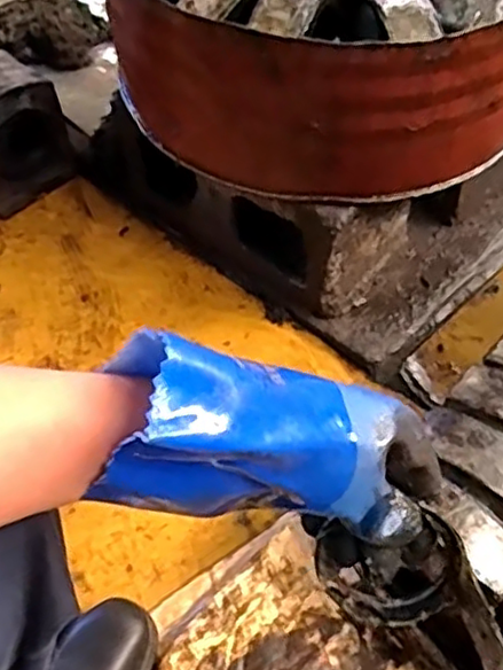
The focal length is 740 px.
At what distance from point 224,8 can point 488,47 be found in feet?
0.880

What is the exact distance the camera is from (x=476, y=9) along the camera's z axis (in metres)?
0.737

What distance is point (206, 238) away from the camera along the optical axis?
40.98 inches

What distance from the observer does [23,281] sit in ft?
3.466

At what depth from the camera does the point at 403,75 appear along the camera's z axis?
0.715 meters

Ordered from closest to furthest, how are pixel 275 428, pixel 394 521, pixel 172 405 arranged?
1. pixel 172 405
2. pixel 275 428
3. pixel 394 521

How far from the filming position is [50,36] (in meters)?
1.325

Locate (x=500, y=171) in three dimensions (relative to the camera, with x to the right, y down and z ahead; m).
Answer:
(0.362, -0.237, 1.065)

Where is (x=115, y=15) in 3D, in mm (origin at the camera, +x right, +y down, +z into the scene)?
(-164, -385, 913)

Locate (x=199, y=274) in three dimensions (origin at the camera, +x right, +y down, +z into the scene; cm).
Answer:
(-7.2, -8.4, 105.4)

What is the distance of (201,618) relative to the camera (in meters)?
0.743

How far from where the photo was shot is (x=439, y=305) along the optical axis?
0.987 metres

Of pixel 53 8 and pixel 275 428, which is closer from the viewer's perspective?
pixel 275 428

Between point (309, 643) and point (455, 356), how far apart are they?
41.5 centimetres

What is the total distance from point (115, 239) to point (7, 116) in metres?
0.220

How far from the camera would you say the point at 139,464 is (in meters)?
0.328

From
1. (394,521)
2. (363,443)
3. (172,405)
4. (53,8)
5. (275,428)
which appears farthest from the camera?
(53,8)

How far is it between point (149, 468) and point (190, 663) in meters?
0.466

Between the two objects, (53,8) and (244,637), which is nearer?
(244,637)

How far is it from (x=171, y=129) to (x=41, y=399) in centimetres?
61.4

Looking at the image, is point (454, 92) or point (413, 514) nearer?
point (413, 514)

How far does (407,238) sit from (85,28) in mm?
763

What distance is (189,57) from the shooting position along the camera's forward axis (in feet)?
2.521
